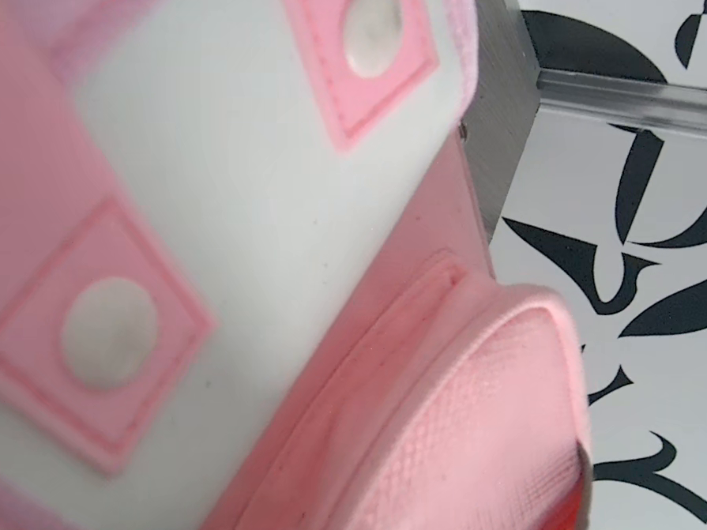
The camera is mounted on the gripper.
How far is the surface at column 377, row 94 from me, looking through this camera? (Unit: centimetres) From the viewpoint of this photo, the surface at column 377, row 94 is 9.0 centimetres away.
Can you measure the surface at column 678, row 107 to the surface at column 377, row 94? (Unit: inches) Going straight from the surface at column 678, row 107 to the surface at column 377, row 94 covers 25.3 inches.
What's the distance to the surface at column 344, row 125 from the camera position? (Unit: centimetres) The estimated depth of the surface at column 344, row 125 from the camera is 8.7 centimetres.
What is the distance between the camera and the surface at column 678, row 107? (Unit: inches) From the viewpoint of this photo, the surface at column 678, row 107 is 24.6 inches away.
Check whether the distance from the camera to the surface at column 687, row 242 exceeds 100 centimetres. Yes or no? no
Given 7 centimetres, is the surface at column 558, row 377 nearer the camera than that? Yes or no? no
